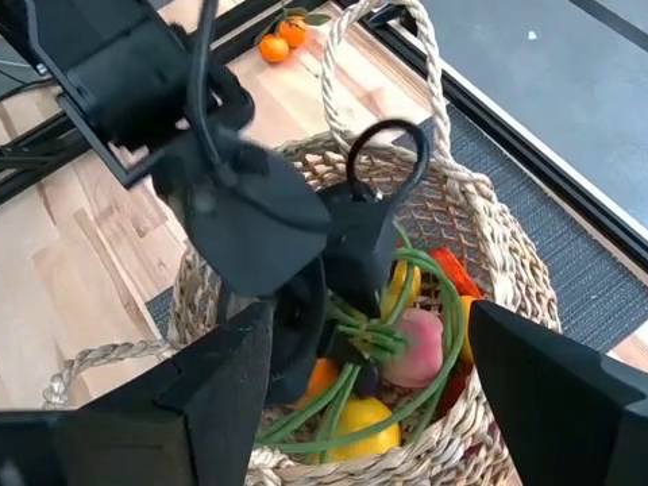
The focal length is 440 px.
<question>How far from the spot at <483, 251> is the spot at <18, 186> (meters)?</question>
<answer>0.645 m</answer>
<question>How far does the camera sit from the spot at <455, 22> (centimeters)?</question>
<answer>175.0 cm</answer>
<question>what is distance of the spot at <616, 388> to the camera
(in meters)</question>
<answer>0.062 m</answer>
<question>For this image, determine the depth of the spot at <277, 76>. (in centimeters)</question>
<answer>65.2 cm</answer>
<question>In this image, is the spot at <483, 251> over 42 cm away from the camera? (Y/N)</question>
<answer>N</answer>
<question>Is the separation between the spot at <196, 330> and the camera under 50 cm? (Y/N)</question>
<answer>Y</answer>
